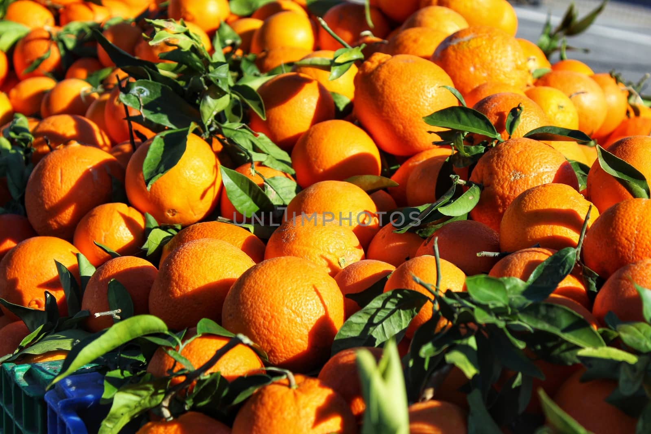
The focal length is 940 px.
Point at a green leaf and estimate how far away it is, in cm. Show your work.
Position in the image: (109, 342)
Edges: (51, 384), (158, 317)
Size in the image = √((158 − 51)² + (384 − 317)²) = 126 px
Physical size ≈ 8.1 cm
Distance = focal length × physical size ÷ size in the image = 940 × 8.1 ÷ 126 = 60.4 cm
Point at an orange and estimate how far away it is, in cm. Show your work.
Position in the image: (287, 311)
Edges: (237, 280), (331, 341)
Size in the image = √((331 − 237)² + (341 − 280)²) = 112 px
Physical size ≈ 7.8 cm
Distance = focal length × physical size ÷ size in the image = 940 × 7.8 ÷ 112 = 65.5 cm
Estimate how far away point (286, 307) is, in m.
0.644
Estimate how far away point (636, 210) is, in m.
0.654
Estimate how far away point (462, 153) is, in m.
0.818
